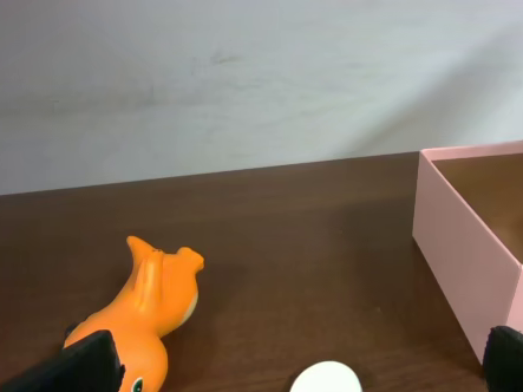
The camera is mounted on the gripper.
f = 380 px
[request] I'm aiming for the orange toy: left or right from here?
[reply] left
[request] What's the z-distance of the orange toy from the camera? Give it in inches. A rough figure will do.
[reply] 11 in
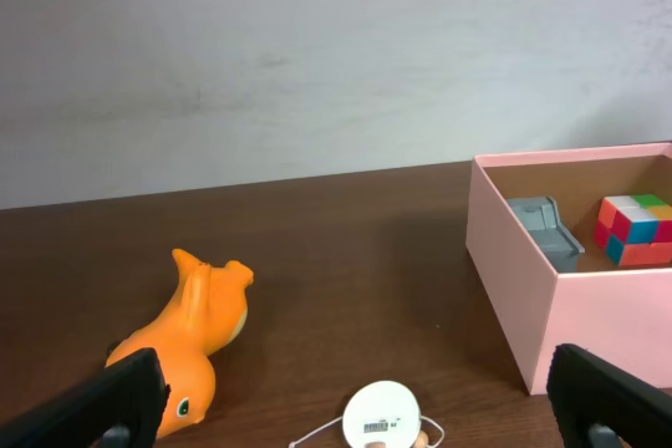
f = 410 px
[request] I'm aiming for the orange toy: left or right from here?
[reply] left
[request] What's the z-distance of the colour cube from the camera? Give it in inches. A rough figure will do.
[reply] 14 in
